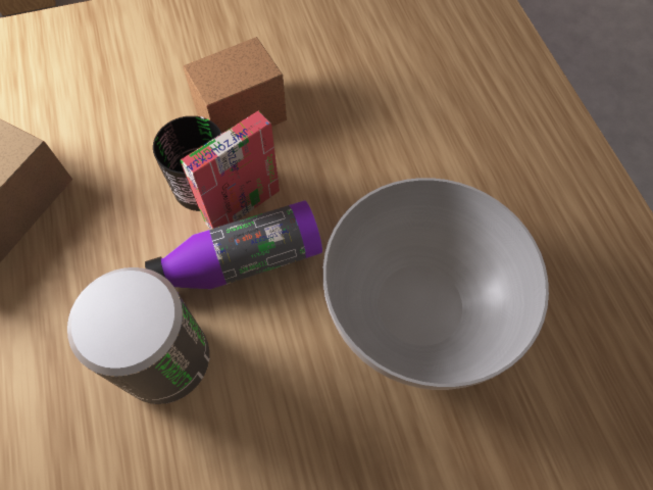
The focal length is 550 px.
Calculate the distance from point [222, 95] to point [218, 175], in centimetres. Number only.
10

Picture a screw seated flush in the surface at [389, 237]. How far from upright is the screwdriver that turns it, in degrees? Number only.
43

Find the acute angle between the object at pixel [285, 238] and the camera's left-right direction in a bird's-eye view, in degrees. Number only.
20

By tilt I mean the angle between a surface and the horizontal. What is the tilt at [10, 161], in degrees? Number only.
0

